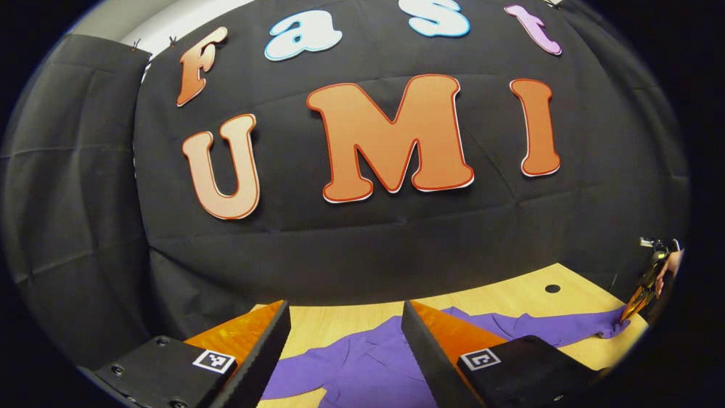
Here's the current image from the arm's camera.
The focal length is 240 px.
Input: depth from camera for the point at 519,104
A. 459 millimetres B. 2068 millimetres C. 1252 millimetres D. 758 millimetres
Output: A
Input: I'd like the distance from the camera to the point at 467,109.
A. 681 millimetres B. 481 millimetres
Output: B
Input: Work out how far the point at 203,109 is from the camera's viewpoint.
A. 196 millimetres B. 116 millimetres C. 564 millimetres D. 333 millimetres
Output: C
